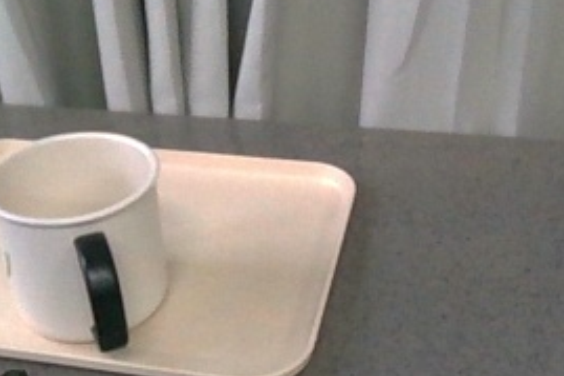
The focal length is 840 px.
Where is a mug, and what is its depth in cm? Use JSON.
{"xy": [110, 259], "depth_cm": 41.2}
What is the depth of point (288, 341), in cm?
46.5
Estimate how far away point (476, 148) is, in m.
0.658
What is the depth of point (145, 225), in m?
0.444
